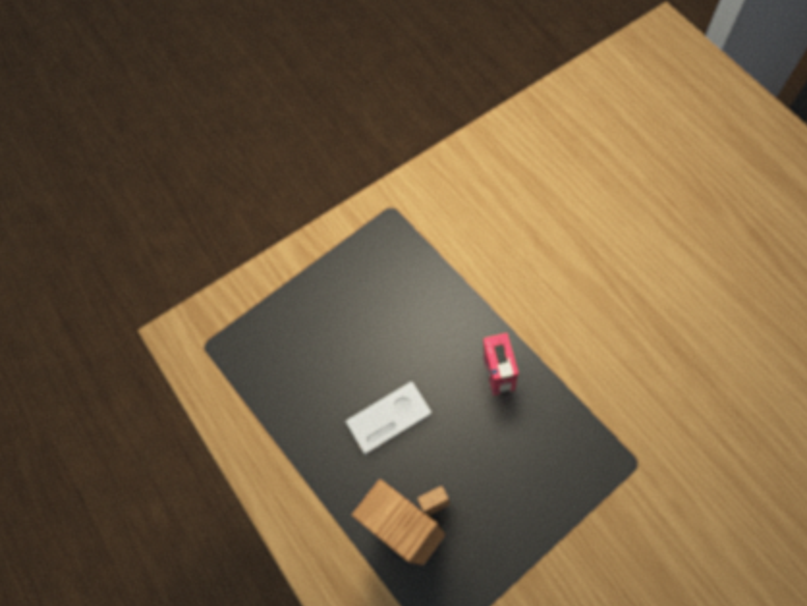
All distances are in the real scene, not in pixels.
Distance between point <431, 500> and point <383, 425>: 0.134 metres
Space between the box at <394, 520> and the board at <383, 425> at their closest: 0.072 metres
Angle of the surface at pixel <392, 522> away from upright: 90 deg
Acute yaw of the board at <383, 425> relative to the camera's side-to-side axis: 30 deg
